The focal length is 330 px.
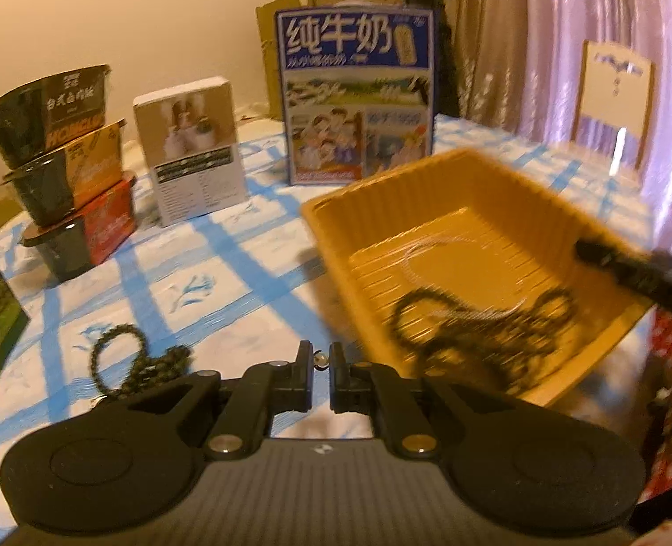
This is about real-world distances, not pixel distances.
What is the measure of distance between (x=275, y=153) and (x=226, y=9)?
0.844 metres

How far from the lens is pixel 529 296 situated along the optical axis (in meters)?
0.253

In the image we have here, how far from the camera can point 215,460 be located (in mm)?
54

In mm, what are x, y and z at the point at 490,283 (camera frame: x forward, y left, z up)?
(277, -141, -10)

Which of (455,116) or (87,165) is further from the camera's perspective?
(455,116)

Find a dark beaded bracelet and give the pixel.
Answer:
[119,350]

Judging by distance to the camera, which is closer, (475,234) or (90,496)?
(90,496)

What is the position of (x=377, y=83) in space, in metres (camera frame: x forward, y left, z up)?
(0.407, -0.061, 0.265)

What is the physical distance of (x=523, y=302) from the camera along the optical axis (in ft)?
0.821

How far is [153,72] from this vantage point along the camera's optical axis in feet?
2.864

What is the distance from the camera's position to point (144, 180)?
0.588m

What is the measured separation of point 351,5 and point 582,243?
40.1 cm

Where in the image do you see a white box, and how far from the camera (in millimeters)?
[194,150], 391 millimeters

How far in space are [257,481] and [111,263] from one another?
1.359 feet

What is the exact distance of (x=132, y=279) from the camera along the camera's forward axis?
1.068 feet

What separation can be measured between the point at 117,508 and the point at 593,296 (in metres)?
0.303

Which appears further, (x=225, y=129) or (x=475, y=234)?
(x=225, y=129)

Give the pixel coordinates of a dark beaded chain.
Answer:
(486, 328)

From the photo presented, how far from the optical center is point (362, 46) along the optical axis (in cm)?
37.5

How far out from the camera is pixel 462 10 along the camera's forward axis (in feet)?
4.267
